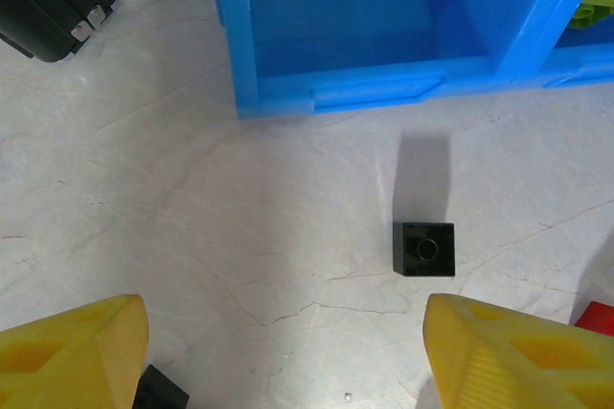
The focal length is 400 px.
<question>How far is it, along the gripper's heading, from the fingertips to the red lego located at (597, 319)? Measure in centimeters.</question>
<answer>11.5 cm.</answer>
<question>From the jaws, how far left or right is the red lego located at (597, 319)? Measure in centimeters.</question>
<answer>20.0 cm right.</answer>
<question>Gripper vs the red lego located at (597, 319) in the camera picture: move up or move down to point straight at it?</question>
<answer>Down.</answer>
